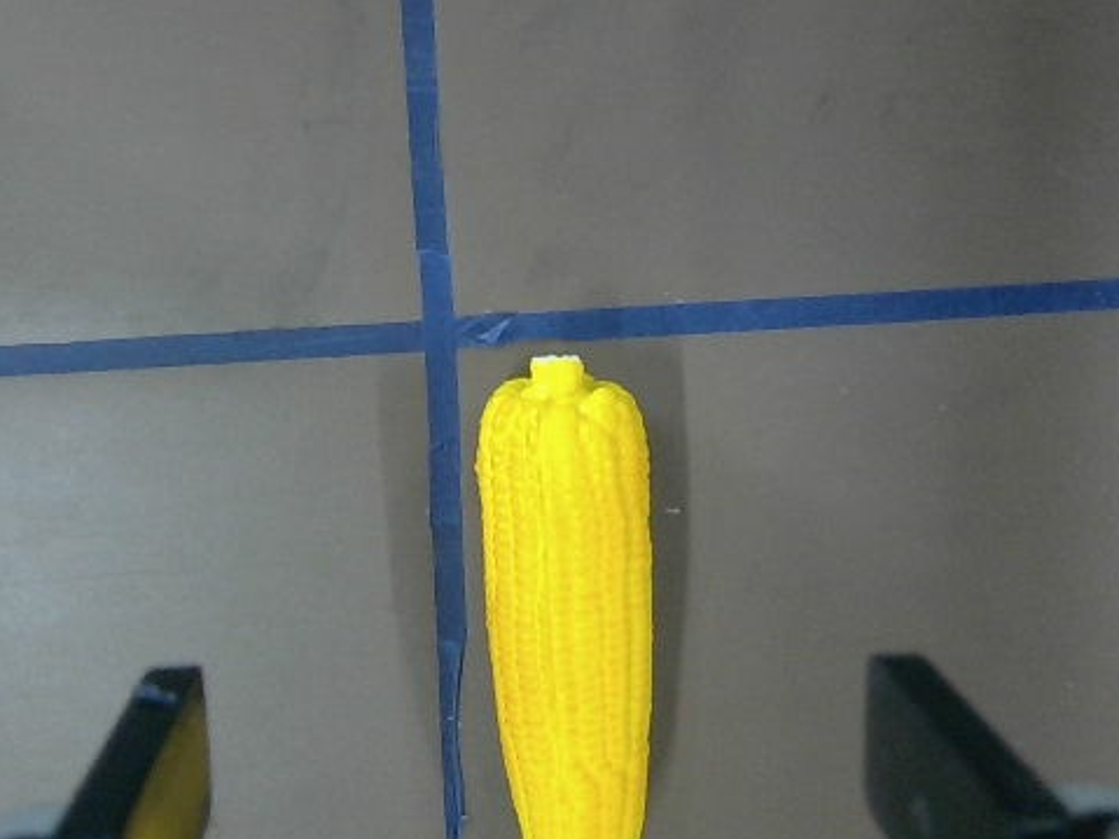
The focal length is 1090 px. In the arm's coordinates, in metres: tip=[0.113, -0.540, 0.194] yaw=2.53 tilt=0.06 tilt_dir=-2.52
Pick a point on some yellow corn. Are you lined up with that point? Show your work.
Yellow corn: at (568, 597)
Where the gripper would land: (484, 463)
Error right in the picture ≈ 0.023 m
Error up in the picture ≈ -0.039 m
Picture right, in the arm's axes = (cos(yaw), sin(yaw)) = (cos(2.53), sin(2.53)) = (-0.819, 0.574)
Picture up, in the arm's axes = (-sin(yaw), cos(yaw)) = (-0.574, -0.819)
Move = error right × picture right + error up × picture up = 0.023 × (-0.819, 0.574) + (-0.039) × (-0.574, -0.819) = (0.004, 0.045) m
Goal = tip + move = (0.113, -0.540) + (0.004, 0.045) = (0.117, -0.495) m
Length of the move = √(0.004² + 0.045²) = 0.045 m
Lined up (within 0.02 m)? 0.045 ≥ 0.02, so no
